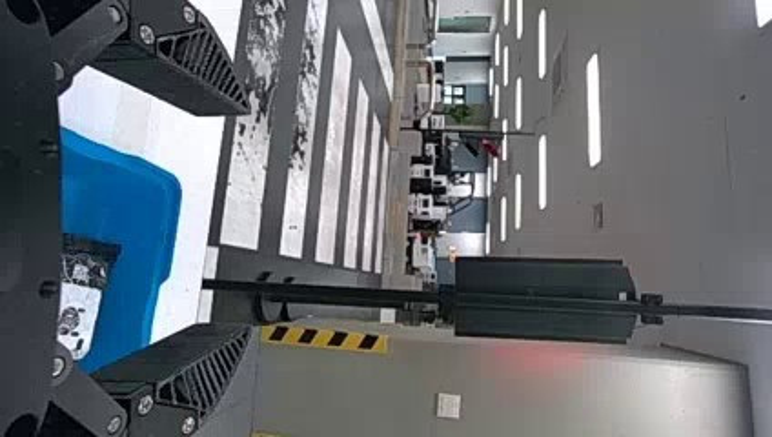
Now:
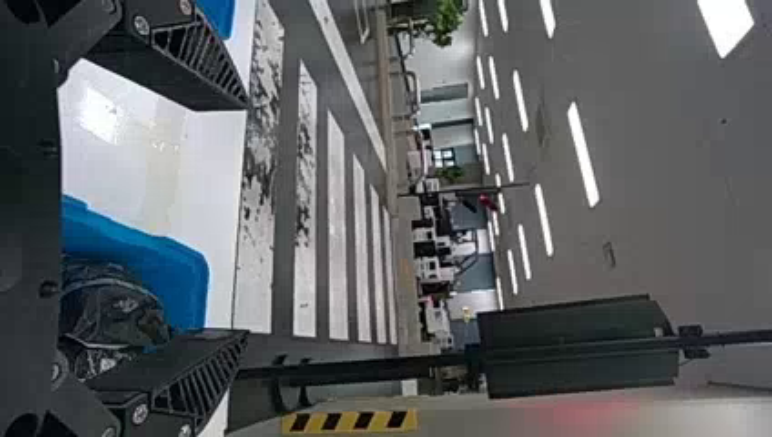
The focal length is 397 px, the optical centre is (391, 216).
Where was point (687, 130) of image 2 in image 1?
[703, 101]
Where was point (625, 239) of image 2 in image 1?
[617, 203]
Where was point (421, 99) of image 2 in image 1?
[439, 27]
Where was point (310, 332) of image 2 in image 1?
[296, 253]
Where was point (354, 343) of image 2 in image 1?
[338, 268]
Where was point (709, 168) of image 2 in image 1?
[715, 144]
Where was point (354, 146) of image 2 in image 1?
[361, 71]
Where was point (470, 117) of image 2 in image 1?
[488, 55]
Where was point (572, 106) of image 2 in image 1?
[593, 58]
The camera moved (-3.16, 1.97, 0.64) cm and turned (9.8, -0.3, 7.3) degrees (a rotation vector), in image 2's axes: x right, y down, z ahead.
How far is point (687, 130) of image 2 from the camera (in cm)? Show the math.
In image 1: (703, 101)
Lens distortion: small
With the camera's turn undone = (703, 101) rotated by (-9.8, 0.3, -7.3) degrees = (681, 134)
Parallax in x = 681 - 687 = -6 px, too small to triangulate
Depth ~ 260.4 cm
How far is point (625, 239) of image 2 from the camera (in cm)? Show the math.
In image 1: (617, 203)
Lens distortion: small
With the camera's turn undone = (617, 203) rotated by (-9.8, 0.3, -7.3) degrees = (621, 242)
Parallax in x = 621 - 625 = -4 px, too small to triangulate
Depth ~ 355.8 cm
